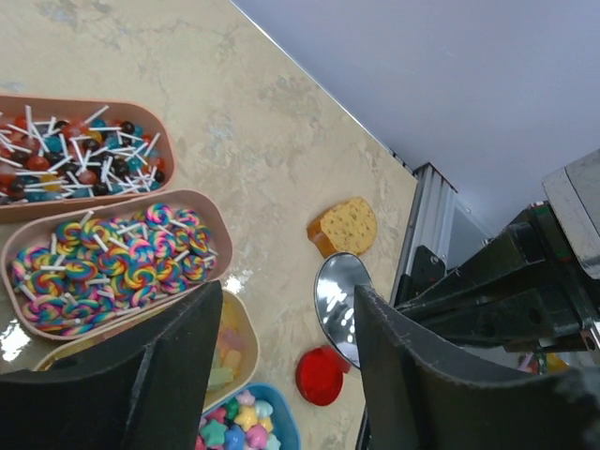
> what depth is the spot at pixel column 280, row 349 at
Along the camera's viewing axis, the spot at pixel column 280, row 349 is 430 millimetres out.
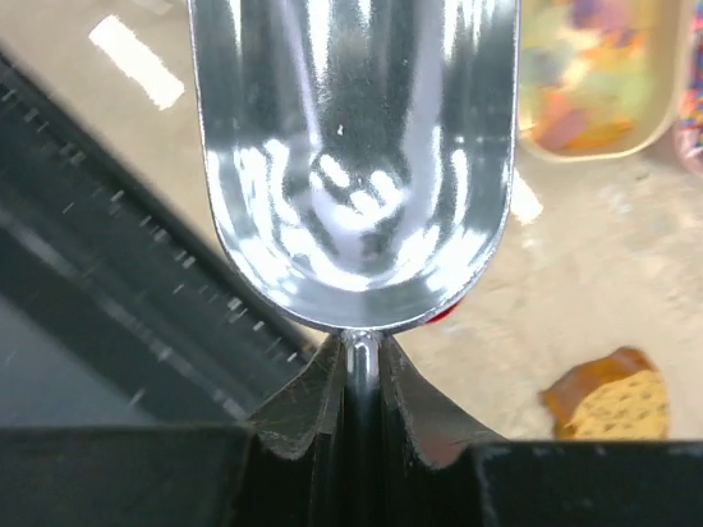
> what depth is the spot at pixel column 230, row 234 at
Along the camera's viewing axis, the spot at pixel column 230, row 234 is 119 millimetres out.
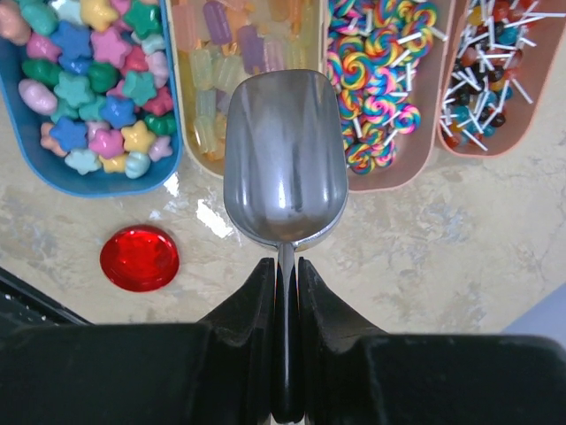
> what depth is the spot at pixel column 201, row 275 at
Along the camera's viewing axis, the spot at pixel column 201, row 275 is 340 millimetres out.
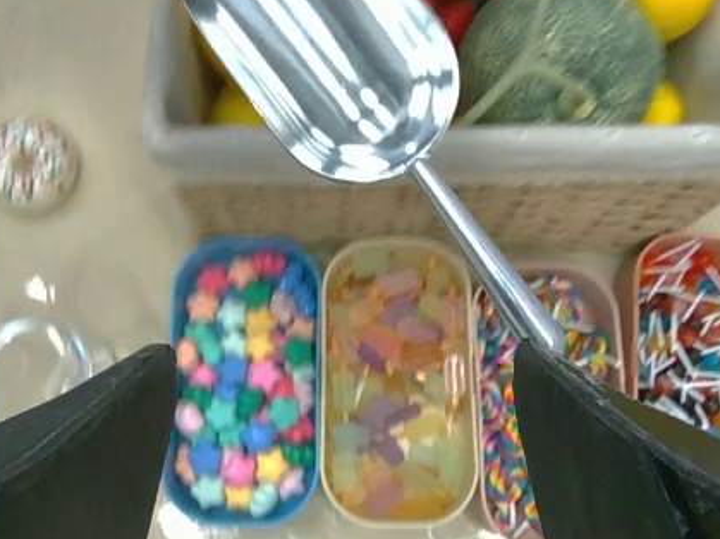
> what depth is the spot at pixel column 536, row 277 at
Along the camera's viewing axis, the spot at pixel column 536, row 277 is 486 millimetres out.
